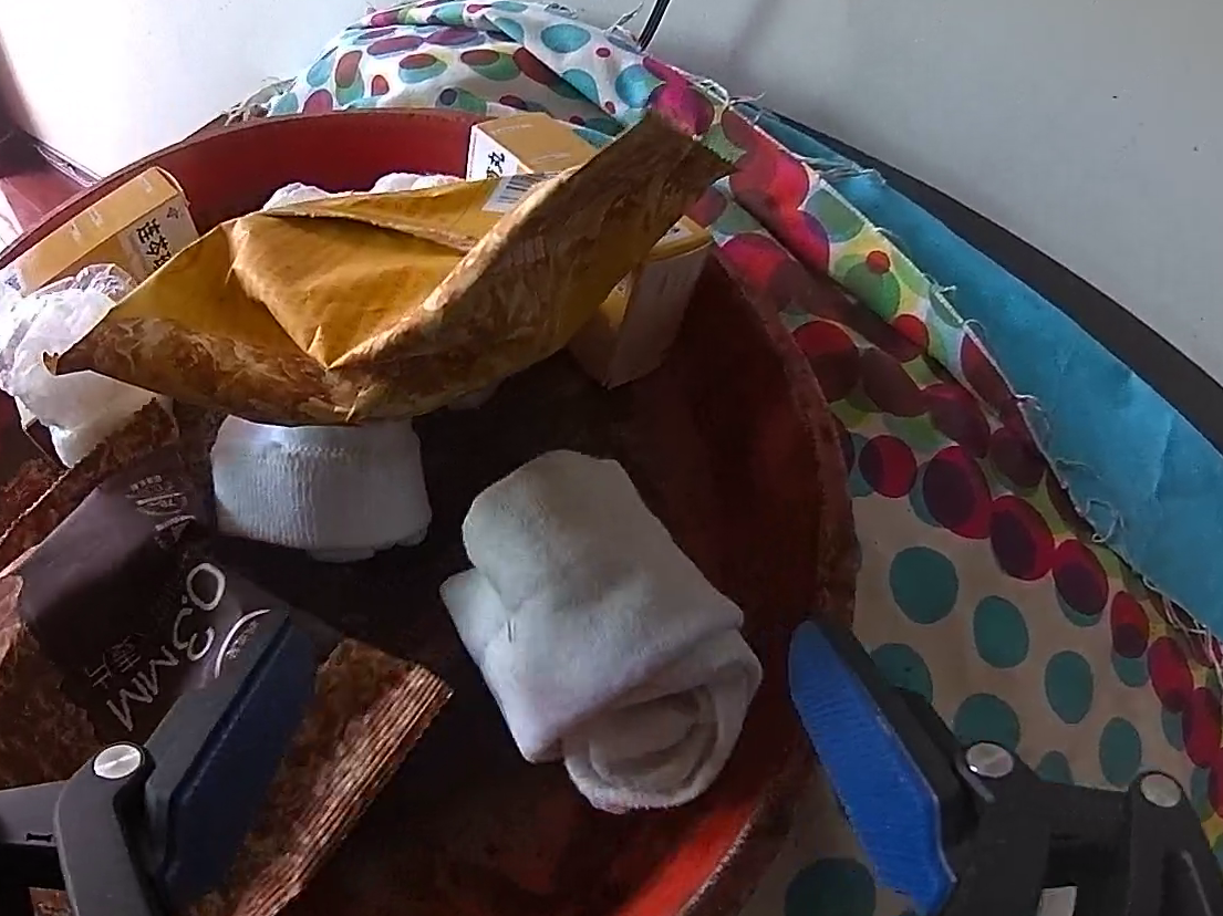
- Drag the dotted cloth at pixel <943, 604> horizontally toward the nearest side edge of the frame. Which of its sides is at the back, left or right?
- Left.
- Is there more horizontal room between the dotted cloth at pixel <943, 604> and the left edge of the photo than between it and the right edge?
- Yes.
